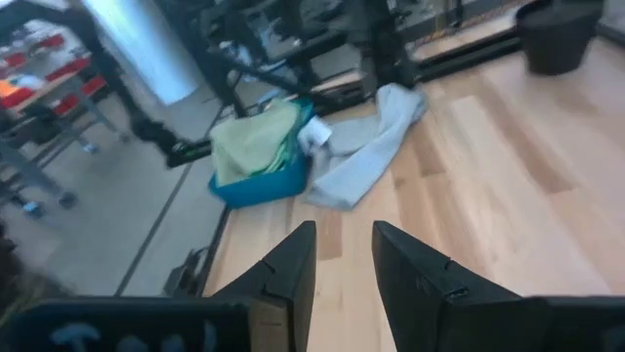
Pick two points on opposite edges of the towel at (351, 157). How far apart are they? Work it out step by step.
Physical span ≈ 26.8 cm
Edge pixels: (319, 205), (401, 86)
Span in the image = sqrt((401 - 319)^2 + (205 - 86)^2) = 145 px
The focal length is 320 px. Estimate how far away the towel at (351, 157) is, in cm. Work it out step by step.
Distance from the camera = focal length * physical span / span in the image = 320 * 26.8 / 145 = 59.1 cm
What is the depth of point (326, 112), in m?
0.75
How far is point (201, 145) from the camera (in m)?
0.88
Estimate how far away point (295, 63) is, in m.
1.07
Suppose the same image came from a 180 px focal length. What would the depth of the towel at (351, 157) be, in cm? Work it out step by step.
Distance from the camera = focal length * physical span / span in the image = 180 * 26.8 / 145 = 33.3 cm
